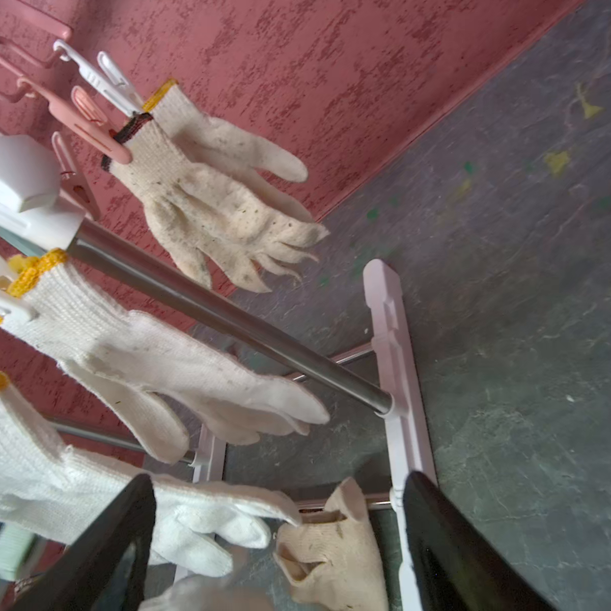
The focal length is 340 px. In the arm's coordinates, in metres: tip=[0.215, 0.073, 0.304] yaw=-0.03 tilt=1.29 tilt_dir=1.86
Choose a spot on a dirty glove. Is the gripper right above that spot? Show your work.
Dirty glove: pixel (8, 472)
Spot straight below the gripper: (577, 566)
Gap right in the image ≈ -0.163 m
Gap up in the image ≈ 0.026 m
Image right, in the arm's axes = (cos(yaw), sin(yaw)) = (cos(-0.03), sin(-0.03)) = (1.000, -0.030)
Image up, in the arm's axes = (-sin(yaw), cos(yaw)) = (0.030, 1.000)
Move = gap right · image right + gap up · image up = -0.163 · (1.000, -0.030) + 0.026 · (0.030, 1.000) = (-0.162, 0.031) m
Target = tip + move = (0.215, 0.073) + (-0.162, 0.031) = (0.053, 0.104) m
Length of the move = √((-0.162)² + 0.031²) = 0.165 m
Lined up (within 0.02 m)? 0.165 ≥ 0.02, so no
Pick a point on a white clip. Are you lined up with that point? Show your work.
White clip: pixel (110, 83)
Spot straight below the gripper: (577, 566)
Gap right in the image ≈ -0.100 m
Gap up in the image ≈ 0.282 m
Image right, in the arm's axes = (cos(yaw), sin(yaw)) = (cos(-0.03), sin(-0.03)) = (1.000, -0.030)
Image up, in the arm's axes = (-sin(yaw), cos(yaw)) = (0.030, 1.000)
Move = gap right · image right + gap up · image up = -0.100 · (1.000, -0.030) + 0.282 · (0.030, 1.000) = (-0.092, 0.285) m
Target = tip + move = (0.215, 0.073) + (-0.092, 0.285) = (0.123, 0.358) m
Length of the move = √((-0.092)² + 0.285²) = 0.299 m
Lined up (within 0.02 m)? 0.299 ≥ 0.02, so no
